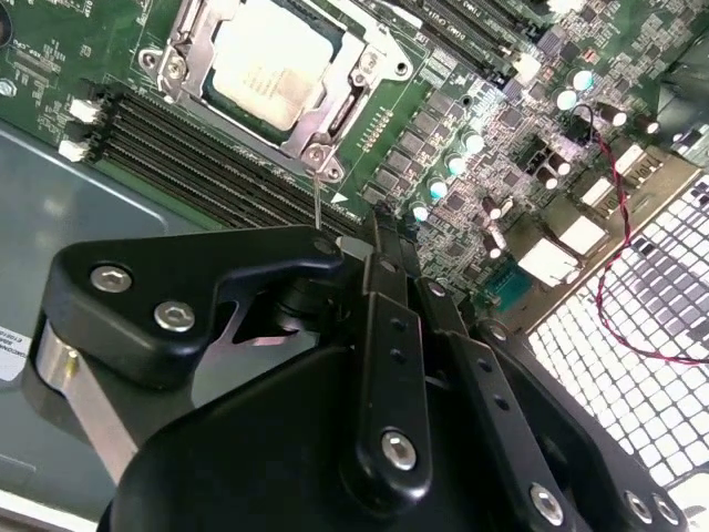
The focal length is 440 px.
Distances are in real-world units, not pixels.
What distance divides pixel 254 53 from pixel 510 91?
0.104 meters

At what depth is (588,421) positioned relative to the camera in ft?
0.311

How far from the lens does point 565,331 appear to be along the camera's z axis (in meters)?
0.192

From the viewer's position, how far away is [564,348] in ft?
0.615

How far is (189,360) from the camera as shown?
0.070m

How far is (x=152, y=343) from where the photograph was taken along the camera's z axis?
0.066 m

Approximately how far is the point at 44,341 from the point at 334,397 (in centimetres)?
5.0

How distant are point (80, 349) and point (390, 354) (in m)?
0.052

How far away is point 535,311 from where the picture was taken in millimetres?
213

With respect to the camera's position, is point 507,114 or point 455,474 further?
point 507,114

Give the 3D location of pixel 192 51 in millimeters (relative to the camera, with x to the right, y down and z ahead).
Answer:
(-66, -88, 181)

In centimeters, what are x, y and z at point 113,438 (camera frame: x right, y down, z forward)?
(-3.6, 2.6, 6.6)

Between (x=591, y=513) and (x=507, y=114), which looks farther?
(x=507, y=114)

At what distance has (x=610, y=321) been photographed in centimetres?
17.3

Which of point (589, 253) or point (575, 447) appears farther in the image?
point (589, 253)

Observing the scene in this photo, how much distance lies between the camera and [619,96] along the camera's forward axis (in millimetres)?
189

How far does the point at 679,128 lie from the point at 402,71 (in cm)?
12.1

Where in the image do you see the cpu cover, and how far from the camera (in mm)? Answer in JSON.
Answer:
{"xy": [338, 83], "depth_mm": 185}

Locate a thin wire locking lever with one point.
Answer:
[317,200]
